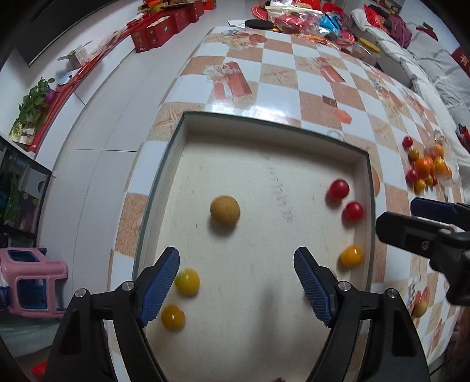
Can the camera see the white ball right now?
No
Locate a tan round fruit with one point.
(225, 210)
